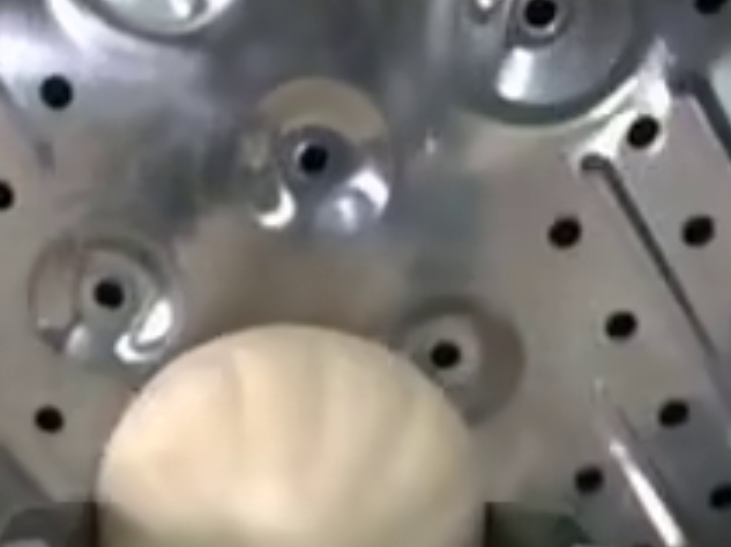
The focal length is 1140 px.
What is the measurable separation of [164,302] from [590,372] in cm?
9.0

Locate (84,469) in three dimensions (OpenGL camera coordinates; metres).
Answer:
(-0.062, -0.043, -0.245)

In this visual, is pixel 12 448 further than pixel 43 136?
Yes

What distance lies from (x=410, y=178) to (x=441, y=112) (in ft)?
0.047

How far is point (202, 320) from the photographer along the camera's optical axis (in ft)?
0.767

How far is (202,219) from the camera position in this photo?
0.226m

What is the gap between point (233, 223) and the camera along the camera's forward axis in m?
0.227

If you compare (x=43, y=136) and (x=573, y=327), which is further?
(x=573, y=327)

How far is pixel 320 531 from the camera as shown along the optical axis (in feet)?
0.708

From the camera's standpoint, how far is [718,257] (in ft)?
0.782

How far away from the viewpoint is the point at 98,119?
8.56 inches

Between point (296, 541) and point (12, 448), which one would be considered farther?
point (12, 448)

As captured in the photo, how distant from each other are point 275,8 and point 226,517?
9.7 centimetres

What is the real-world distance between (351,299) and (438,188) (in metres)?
0.029

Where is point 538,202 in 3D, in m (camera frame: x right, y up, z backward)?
(0.034, 0.014, -0.231)

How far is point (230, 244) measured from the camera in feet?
0.750

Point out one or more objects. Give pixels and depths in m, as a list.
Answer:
- perforated tray [261, 32]: 0.214 m

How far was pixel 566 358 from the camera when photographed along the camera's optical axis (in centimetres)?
24.3
